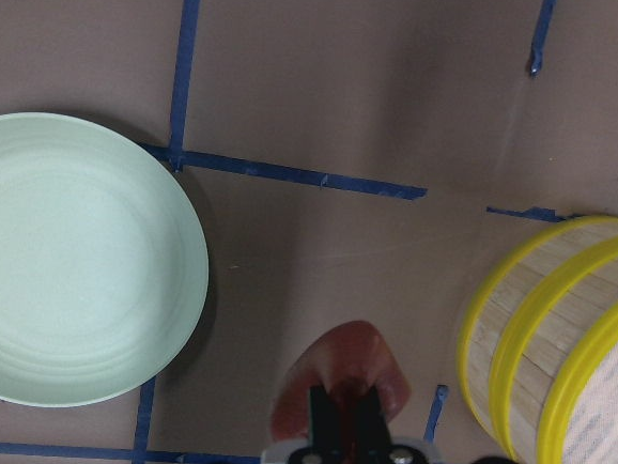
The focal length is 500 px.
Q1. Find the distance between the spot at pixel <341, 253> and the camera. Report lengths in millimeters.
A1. 376

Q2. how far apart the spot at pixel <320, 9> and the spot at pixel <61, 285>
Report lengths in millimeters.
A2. 257

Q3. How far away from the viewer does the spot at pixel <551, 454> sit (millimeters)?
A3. 306

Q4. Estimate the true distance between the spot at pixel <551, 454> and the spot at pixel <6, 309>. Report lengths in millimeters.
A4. 370

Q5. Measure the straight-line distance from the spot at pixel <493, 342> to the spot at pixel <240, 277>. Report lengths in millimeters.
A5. 191

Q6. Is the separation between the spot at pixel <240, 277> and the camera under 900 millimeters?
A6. Yes.

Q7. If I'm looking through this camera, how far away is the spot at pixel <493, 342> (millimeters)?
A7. 362

